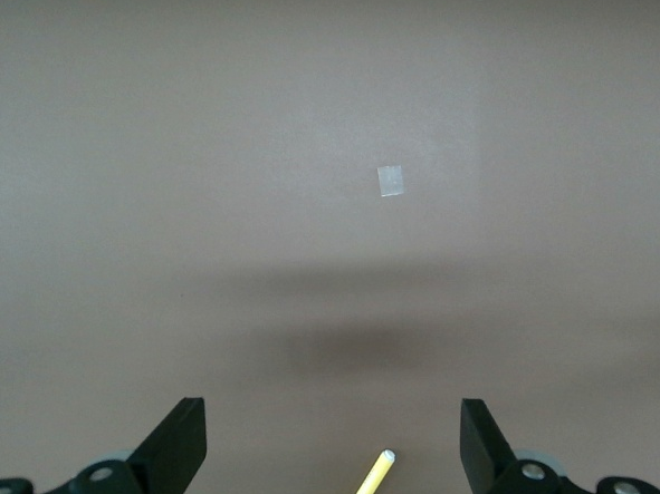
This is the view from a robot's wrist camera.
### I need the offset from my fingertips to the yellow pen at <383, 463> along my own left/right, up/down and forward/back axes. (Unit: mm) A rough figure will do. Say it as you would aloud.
thirty-four millimetres right, two hundred one millimetres down and two hundred eighty-five millimetres forward

